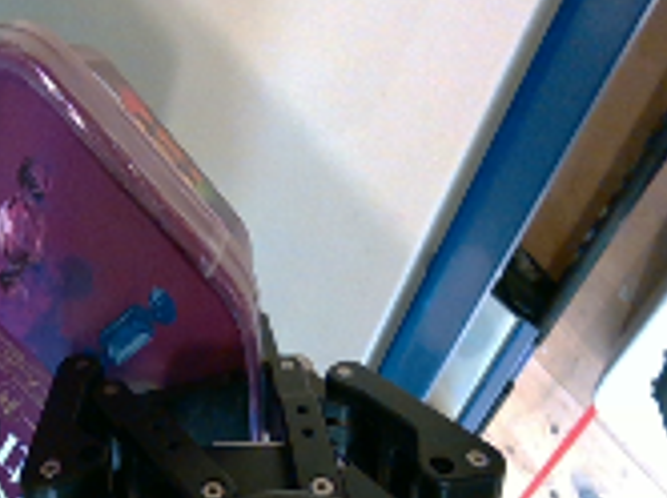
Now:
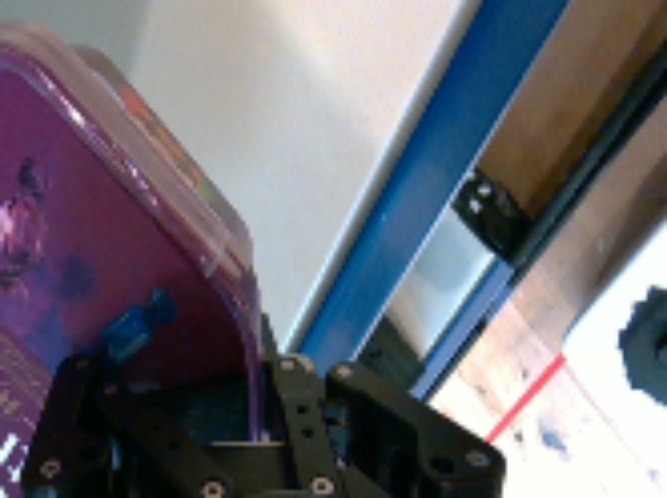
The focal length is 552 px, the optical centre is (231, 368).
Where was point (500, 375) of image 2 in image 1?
[529, 432]
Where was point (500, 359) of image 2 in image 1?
[527, 416]
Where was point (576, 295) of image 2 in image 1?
[602, 346]
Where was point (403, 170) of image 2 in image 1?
[440, 264]
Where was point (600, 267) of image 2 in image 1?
[624, 315]
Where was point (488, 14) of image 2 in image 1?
[521, 104]
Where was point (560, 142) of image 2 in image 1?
[580, 202]
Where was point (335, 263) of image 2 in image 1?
[372, 361]
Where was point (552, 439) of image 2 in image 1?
[589, 496]
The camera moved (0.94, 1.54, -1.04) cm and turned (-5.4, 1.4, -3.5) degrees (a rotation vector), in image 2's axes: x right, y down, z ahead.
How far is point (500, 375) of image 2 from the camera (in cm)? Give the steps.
Match in image 1: (529, 432)
Lens distortion: too large to triangulate
Depth: about 97.9 cm
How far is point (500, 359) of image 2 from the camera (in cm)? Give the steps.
Match in image 1: (527, 416)
Lens distortion: too large to triangulate
Depth: about 97.2 cm
